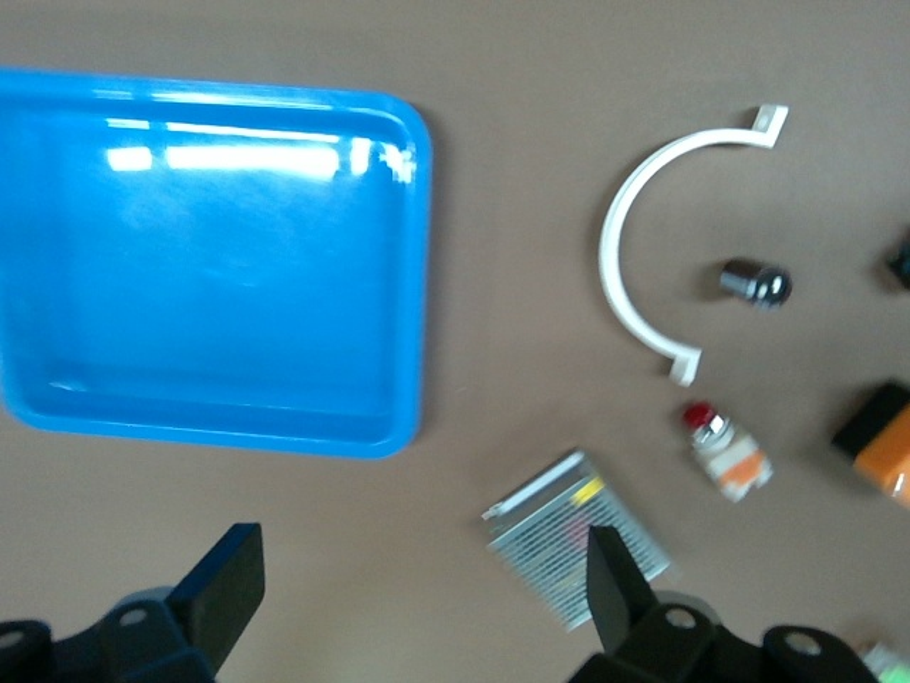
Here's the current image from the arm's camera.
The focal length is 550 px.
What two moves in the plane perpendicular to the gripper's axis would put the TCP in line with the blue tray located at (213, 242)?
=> left by 17.6 cm, up by 11.9 cm
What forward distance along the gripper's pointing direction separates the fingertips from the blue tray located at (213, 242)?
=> 26.2 cm
